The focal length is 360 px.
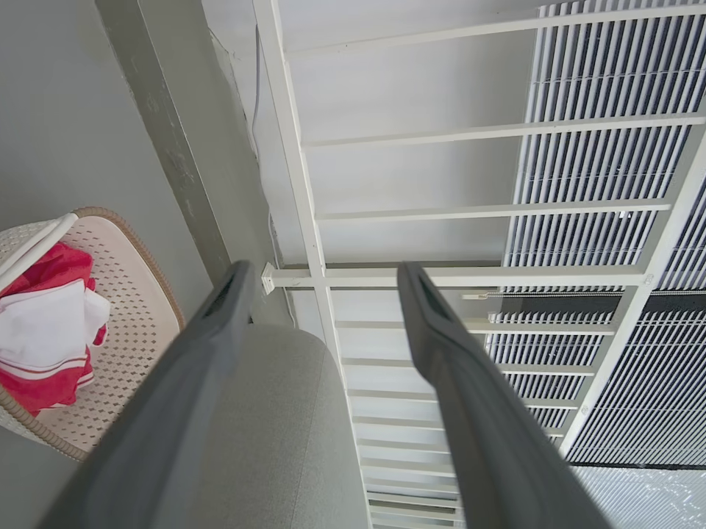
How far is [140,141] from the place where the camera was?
0.621 m

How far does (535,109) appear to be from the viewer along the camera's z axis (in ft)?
2.478

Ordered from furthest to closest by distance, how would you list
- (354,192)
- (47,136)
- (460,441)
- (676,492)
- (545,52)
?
1. (676,492)
2. (354,192)
3. (545,52)
4. (47,136)
5. (460,441)

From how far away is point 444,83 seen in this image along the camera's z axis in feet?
3.023

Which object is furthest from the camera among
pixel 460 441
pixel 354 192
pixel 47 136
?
pixel 354 192

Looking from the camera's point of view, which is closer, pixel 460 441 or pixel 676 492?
pixel 460 441

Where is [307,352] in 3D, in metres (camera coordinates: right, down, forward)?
(-0.093, 0.177, 0.726)

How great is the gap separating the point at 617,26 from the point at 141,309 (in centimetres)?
94.6

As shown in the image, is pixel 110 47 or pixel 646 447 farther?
pixel 646 447

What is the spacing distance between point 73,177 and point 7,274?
0.931 feet

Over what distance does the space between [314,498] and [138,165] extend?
0.648 m

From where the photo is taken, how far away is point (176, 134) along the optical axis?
65.0 centimetres

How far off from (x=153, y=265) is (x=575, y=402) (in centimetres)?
137.5

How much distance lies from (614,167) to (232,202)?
84.9cm

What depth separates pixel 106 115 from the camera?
1.777ft

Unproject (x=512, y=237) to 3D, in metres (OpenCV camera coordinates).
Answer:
(0.403, -0.070, 0.959)

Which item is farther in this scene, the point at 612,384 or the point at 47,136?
the point at 612,384

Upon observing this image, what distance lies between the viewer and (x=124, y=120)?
0.584 meters

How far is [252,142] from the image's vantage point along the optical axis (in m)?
0.988

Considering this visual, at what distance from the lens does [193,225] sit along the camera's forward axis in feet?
2.549

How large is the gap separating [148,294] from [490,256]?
1.013m

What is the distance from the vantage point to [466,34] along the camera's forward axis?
63.2 centimetres

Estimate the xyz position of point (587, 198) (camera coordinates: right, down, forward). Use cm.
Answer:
(52.1, -14.8, 84.9)
